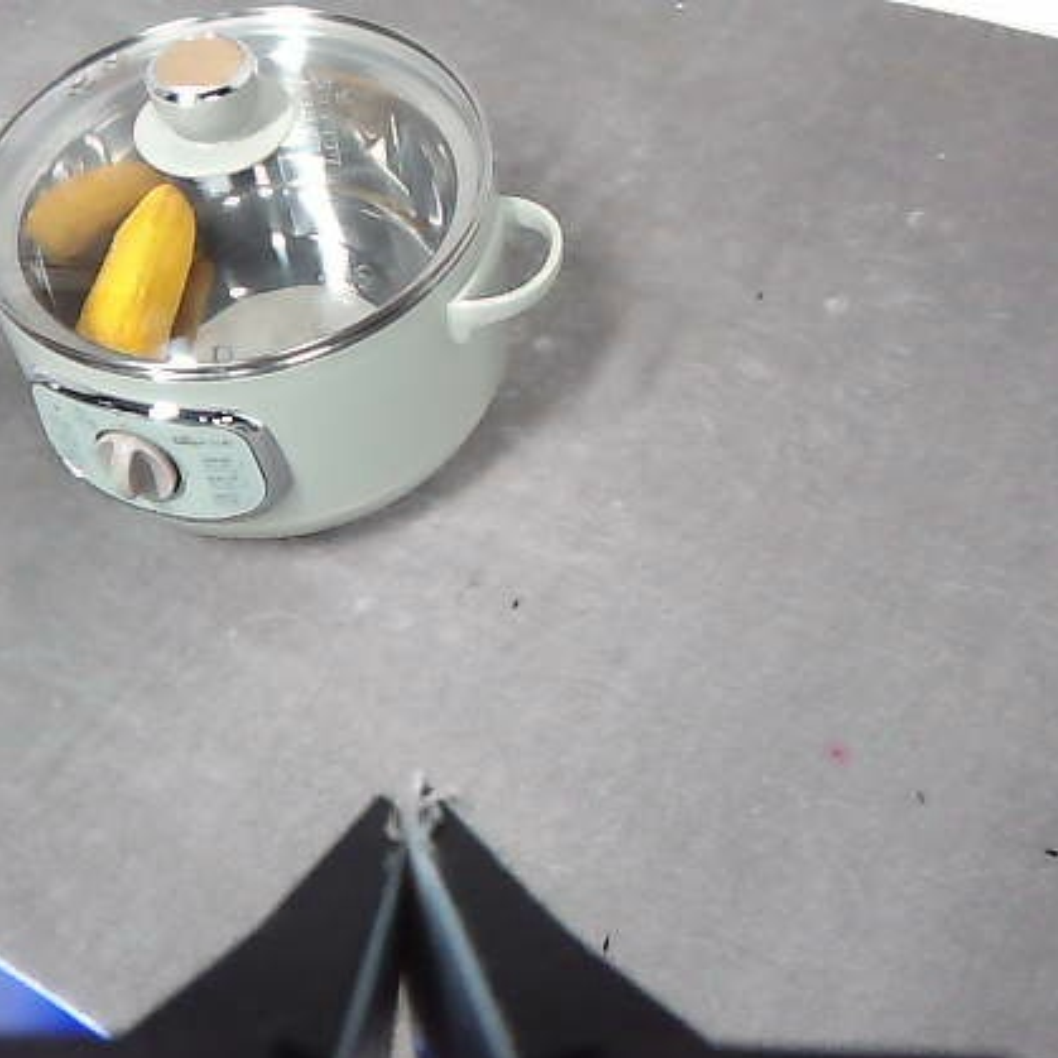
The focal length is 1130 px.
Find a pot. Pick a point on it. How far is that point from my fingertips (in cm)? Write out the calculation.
Where the fingertips would meet: pixel (418, 821), depth ≈ 13.4 cm
Pot: pixel (352, 417), depth ≈ 49.1 cm
Ahead = object depth − fingertip depth = 49.1 − 13.4 = 35.7 cm
Right of the fingertips ≈ -2.9 cm
Down from the fingertips ≈ -10.6 cm
Total distance = √(ahead² + right² + down²) = √(35.7² + (-2.9)² + (-10.6)²) = 37.4 cm
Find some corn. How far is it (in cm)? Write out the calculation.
Position in the image: (142, 271)
Edges: (108, 253), (189, 287)
Size in pixels = √((189 − 108)² + (287 − 253)²) = 88 px
Physical size ≈ 4.2 cm
Distance = focal length × physical size ÷ size in pixels = 1130 × 4.2 ÷ 88 = 53.9 cm
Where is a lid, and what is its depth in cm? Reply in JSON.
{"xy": [324, 155], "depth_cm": 57.3}
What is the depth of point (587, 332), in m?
0.628
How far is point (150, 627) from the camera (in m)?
0.555
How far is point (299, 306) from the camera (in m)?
0.628
